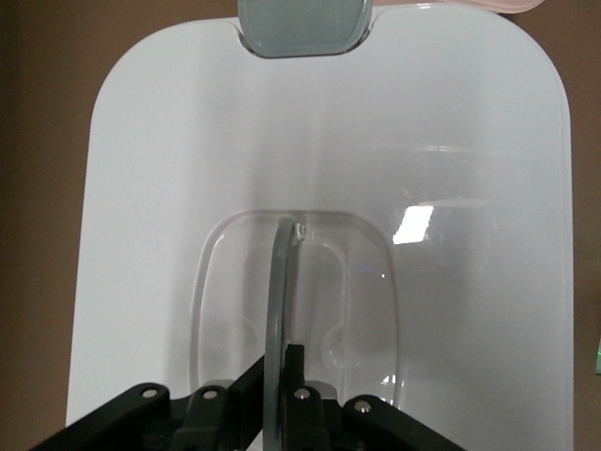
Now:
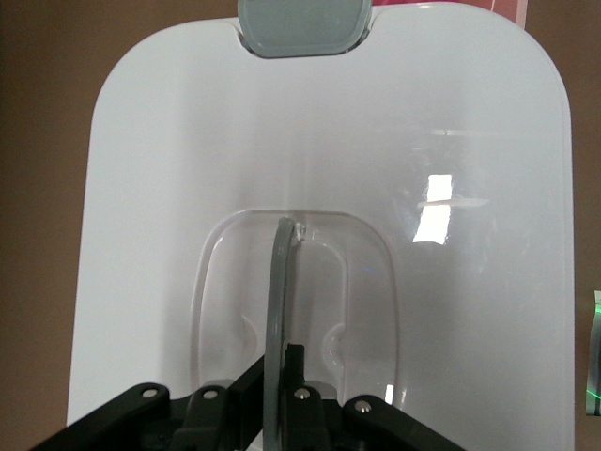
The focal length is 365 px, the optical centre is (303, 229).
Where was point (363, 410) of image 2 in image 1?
on the gripper
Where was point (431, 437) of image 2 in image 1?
on the gripper
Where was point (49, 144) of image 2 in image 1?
[67, 87]
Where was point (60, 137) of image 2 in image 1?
[78, 80]
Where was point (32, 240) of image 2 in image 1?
[54, 183]
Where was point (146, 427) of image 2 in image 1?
on the gripper
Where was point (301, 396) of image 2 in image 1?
on the gripper
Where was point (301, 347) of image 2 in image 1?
on the gripper
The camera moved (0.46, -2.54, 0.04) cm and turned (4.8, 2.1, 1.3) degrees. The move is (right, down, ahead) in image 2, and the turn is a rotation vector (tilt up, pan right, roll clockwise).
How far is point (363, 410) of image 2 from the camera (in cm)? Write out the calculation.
In image 1: it moves with the camera, so can't triangulate
Depth by eye ≈ 10.7 cm
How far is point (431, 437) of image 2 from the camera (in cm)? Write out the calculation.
In image 1: it moves with the camera, so can't triangulate
Depth by eye ≈ 9.6 cm
